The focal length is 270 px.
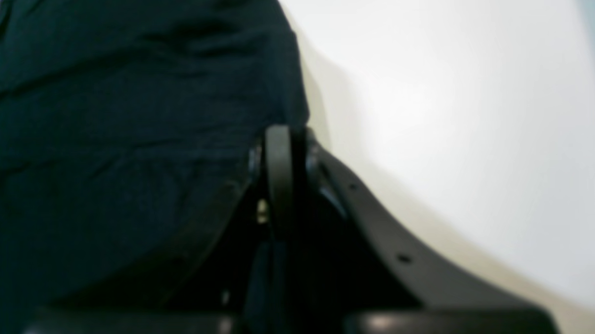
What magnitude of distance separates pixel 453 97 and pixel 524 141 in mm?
31

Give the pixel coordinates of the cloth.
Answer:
[126, 136]

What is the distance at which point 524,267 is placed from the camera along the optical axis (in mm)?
96

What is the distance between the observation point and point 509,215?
0.10 m

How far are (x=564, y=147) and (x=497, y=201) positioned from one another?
0.109 ft

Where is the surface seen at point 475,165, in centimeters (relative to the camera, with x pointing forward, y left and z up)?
(10.6, -7.0, 0.1)

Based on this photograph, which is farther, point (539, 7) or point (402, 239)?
point (539, 7)

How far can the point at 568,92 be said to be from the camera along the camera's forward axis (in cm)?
10.5

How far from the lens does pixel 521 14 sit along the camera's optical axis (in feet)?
0.37

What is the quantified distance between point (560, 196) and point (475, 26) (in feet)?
0.25

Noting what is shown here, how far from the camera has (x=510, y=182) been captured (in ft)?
0.34

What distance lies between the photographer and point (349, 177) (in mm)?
87

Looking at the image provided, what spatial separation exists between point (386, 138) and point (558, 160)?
0.208 ft

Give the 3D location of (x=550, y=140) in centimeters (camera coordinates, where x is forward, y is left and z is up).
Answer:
(10.3, -9.8, 1.0)

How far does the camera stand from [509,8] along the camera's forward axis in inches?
4.57

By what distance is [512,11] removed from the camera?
11.4 cm

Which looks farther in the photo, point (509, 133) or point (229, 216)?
point (509, 133)
